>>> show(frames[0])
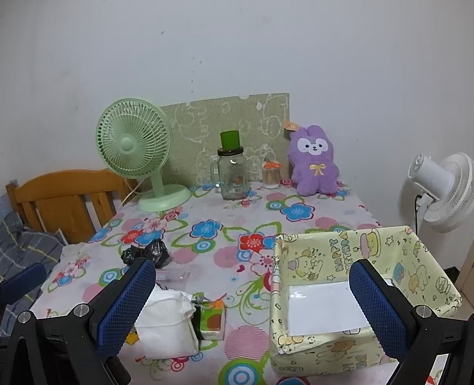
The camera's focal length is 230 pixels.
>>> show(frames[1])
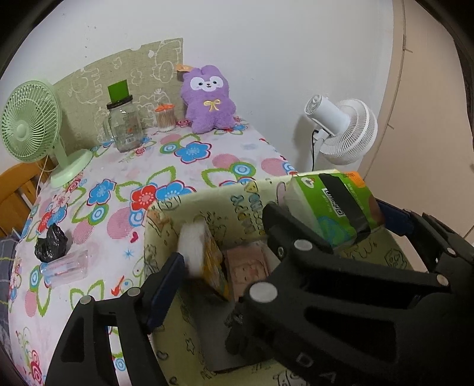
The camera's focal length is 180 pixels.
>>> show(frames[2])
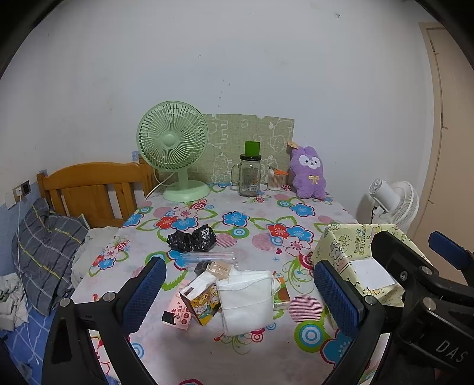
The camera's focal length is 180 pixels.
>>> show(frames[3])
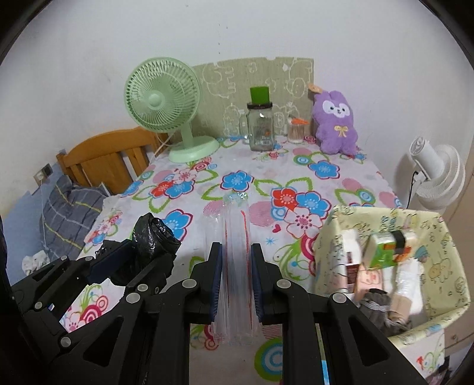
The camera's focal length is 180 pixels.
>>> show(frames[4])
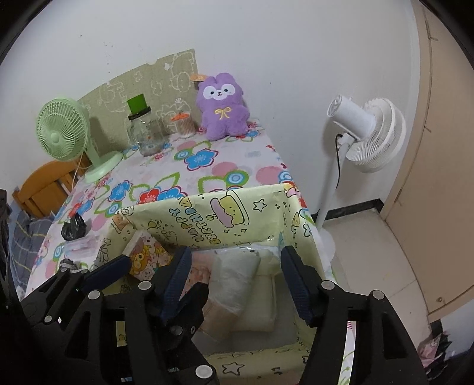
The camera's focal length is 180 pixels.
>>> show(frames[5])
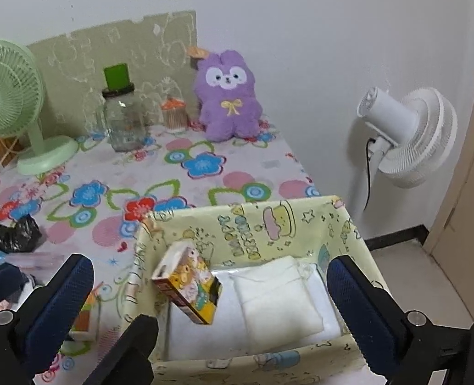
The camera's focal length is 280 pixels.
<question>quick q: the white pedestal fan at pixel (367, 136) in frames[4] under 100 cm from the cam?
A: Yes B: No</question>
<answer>A</answer>
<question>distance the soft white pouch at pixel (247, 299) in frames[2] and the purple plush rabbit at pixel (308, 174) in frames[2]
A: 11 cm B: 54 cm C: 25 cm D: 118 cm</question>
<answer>B</answer>
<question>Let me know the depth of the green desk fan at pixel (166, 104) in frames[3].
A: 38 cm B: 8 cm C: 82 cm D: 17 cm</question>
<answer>A</answer>
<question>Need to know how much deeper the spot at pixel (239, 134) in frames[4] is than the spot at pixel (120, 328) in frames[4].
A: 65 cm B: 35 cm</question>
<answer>B</answer>
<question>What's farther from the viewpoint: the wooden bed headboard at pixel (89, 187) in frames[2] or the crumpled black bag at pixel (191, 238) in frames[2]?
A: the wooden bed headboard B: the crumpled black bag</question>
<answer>A</answer>
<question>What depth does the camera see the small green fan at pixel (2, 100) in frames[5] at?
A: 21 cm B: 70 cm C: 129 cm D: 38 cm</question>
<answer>D</answer>
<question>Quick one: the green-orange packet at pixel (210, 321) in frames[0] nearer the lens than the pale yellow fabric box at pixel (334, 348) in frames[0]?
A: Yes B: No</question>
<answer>B</answer>
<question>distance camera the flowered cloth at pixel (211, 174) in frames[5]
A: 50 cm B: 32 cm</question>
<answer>A</answer>
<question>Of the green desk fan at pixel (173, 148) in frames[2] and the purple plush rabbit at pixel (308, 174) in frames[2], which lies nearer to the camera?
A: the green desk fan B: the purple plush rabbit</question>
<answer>A</answer>
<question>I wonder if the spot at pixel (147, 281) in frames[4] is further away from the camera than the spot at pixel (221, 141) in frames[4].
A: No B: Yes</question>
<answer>A</answer>
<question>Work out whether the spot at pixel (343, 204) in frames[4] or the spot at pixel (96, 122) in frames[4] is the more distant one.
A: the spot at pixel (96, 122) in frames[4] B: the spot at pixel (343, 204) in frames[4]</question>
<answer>B</answer>
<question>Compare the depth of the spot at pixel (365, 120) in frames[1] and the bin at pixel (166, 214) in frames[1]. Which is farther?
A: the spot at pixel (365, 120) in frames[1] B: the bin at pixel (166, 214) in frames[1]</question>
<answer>A</answer>
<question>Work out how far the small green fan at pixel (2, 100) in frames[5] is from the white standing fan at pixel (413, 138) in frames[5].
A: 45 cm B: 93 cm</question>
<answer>B</answer>
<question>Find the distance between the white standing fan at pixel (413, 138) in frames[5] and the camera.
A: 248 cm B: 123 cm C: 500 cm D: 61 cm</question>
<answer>D</answer>
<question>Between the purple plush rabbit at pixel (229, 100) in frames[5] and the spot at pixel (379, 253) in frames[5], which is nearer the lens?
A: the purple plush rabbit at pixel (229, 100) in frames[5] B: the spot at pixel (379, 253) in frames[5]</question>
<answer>A</answer>
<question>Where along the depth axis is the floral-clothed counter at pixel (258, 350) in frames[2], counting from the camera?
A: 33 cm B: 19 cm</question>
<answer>B</answer>
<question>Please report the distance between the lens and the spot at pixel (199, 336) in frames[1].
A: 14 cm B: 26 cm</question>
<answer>A</answer>
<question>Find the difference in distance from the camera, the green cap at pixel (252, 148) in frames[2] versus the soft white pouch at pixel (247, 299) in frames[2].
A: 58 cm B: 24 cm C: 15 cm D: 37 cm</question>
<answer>D</answer>
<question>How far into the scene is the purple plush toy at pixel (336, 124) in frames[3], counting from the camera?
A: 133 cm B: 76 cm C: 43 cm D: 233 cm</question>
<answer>C</answer>
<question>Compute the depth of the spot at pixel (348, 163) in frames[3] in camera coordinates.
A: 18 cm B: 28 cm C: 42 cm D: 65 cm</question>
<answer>C</answer>
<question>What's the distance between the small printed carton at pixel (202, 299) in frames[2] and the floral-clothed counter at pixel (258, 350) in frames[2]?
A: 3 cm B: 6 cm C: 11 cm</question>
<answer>C</answer>
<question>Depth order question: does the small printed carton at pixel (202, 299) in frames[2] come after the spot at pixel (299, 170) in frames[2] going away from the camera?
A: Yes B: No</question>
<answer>B</answer>
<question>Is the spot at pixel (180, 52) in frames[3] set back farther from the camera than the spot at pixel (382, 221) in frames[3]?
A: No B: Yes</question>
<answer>B</answer>
